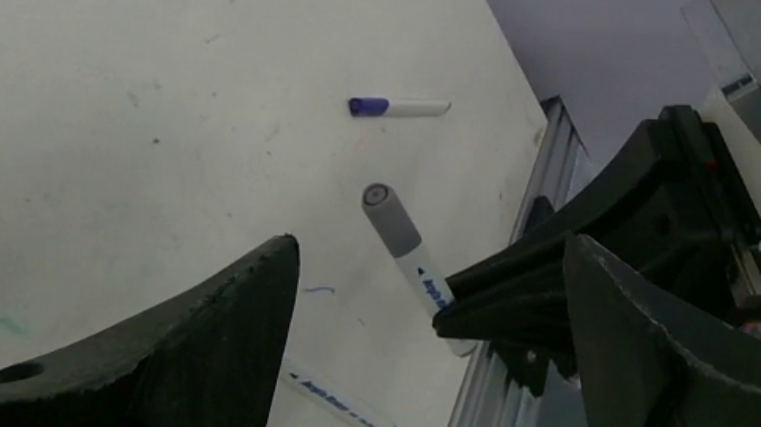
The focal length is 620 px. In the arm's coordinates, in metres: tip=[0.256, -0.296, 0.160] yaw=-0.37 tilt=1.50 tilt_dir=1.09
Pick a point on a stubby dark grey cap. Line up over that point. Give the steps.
Stubby dark grey cap: at (386, 212)
Spot straight below the gripper: (87, 344)
Error right in the image ≈ 0.034 m
Error up in the image ≈ 0.036 m
Image right, in the arm's axes = (cos(yaw), sin(yaw)) = (cos(-0.37), sin(-0.37)) = (0.932, -0.362)
Image up, in the arm's axes = (-sin(yaw), cos(yaw)) = (0.362, 0.932)
Move = error right × image right + error up × image up = 0.034 × (0.932, -0.362) + 0.036 × (0.362, 0.932) = (0.045, 0.021) m
Target = tip + move = (0.256, -0.296) + (0.045, 0.021) = (0.301, -0.275) m
Length of the move = √(0.045² + 0.021²) = 0.050 m
Lined up before the move (within 0.02 m)? 0.050 ≥ 0.02, so no
